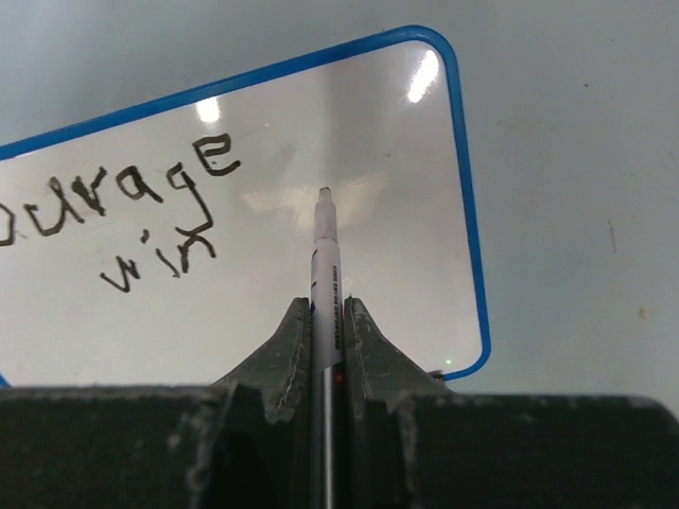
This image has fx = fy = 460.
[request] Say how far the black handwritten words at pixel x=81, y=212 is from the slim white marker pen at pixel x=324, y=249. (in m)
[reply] Around 0.142 m
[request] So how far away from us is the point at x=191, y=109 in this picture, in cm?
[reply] Around 19.7 cm
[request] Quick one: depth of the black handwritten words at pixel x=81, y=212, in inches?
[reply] Around 8.7 in
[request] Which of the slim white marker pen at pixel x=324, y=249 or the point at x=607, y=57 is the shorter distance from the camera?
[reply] The slim white marker pen at pixel x=324, y=249
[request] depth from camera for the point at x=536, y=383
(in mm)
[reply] Around 313 mm
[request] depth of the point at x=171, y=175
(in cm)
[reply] Around 21.3 cm
